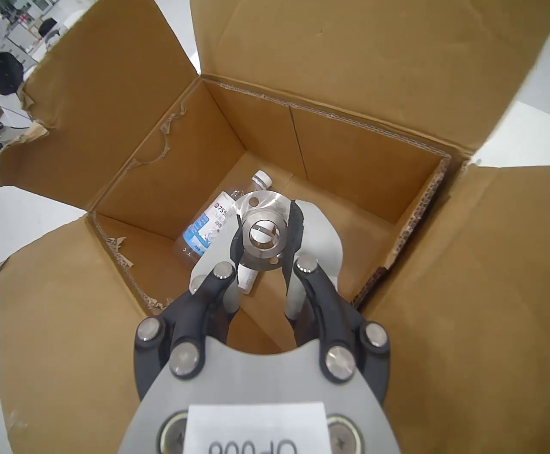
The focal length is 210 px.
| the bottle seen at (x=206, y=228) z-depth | 11.6 inches |
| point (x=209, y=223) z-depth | 11.6 inches |
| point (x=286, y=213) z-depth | 5.0 inches |
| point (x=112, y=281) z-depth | 7.4 inches |
